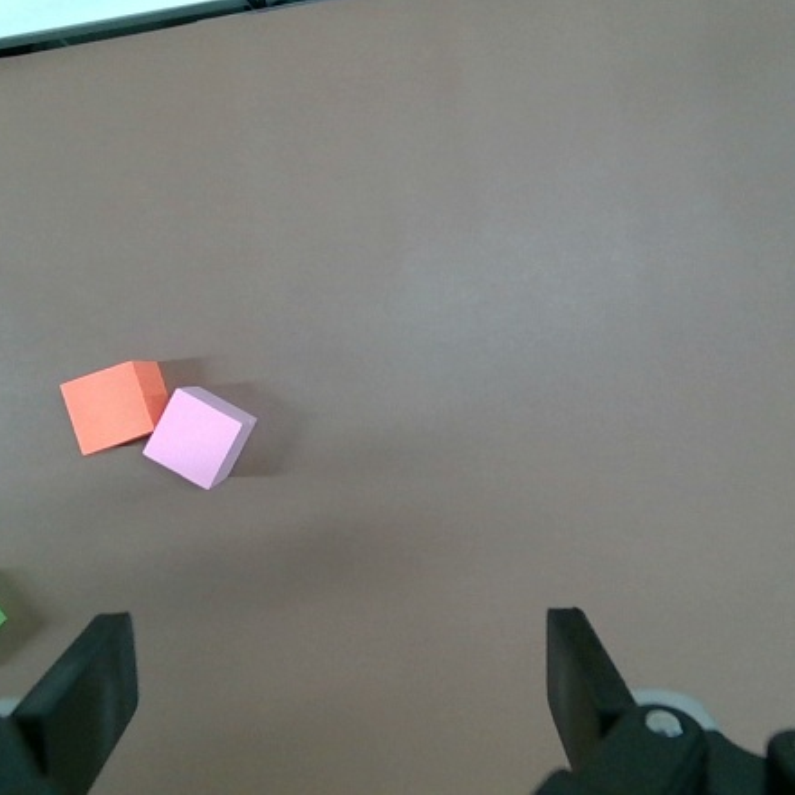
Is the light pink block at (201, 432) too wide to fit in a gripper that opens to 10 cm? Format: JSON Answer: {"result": false}
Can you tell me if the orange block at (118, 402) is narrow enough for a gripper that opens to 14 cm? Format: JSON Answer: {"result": true}
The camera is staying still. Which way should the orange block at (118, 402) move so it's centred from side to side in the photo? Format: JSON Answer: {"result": "right"}
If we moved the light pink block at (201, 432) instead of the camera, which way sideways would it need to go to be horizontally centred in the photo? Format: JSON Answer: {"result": "right"}
